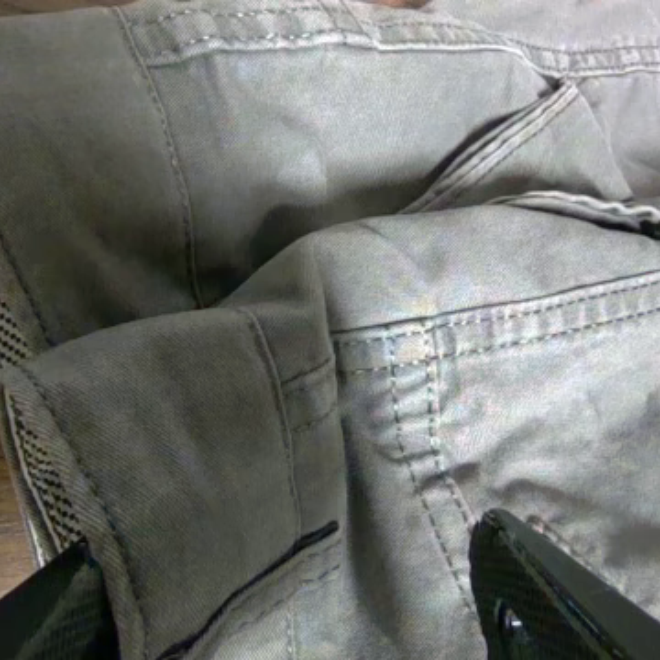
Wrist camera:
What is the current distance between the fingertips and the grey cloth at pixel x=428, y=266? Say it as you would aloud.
seven centimetres

